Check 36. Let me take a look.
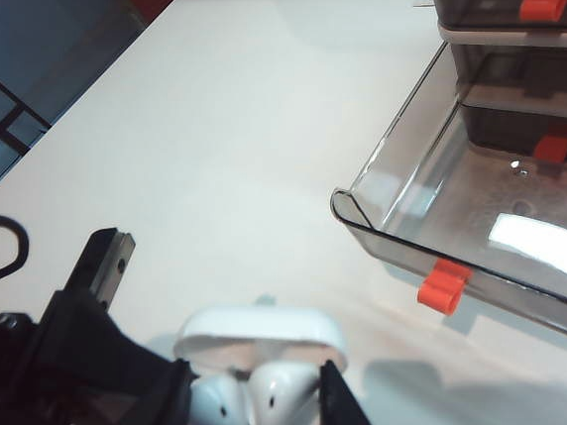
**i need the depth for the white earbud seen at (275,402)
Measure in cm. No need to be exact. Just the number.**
10

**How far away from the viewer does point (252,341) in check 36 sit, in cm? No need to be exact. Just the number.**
11

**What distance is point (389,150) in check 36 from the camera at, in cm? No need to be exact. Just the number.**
24

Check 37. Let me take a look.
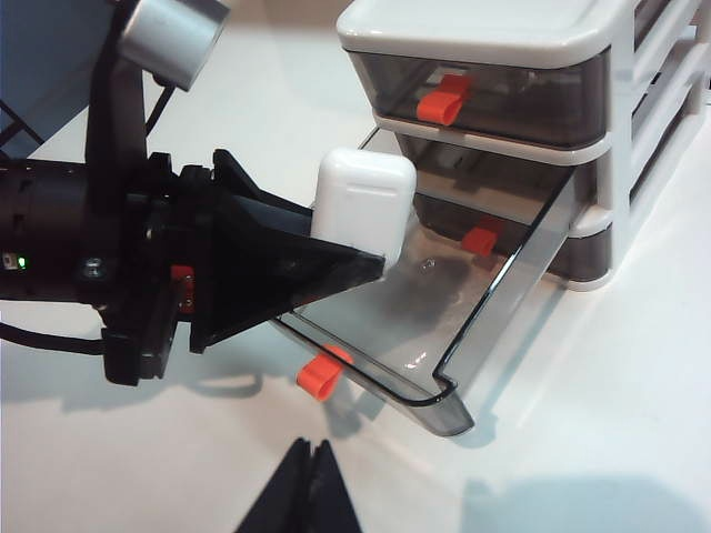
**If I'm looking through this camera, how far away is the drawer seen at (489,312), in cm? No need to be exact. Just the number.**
20

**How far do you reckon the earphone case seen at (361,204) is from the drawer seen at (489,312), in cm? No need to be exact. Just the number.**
7

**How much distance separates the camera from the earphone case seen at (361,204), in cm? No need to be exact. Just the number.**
21

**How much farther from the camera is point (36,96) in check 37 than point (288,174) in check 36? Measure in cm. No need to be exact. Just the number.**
218

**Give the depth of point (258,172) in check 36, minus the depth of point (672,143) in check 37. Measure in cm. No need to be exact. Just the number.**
12

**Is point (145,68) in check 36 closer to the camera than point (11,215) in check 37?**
Nope.

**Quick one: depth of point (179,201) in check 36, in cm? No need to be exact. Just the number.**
46

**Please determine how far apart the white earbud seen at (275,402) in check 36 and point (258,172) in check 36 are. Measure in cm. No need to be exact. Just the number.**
33

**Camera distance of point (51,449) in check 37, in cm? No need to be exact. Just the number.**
36

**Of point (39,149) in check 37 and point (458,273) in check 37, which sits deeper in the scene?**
point (39,149) in check 37

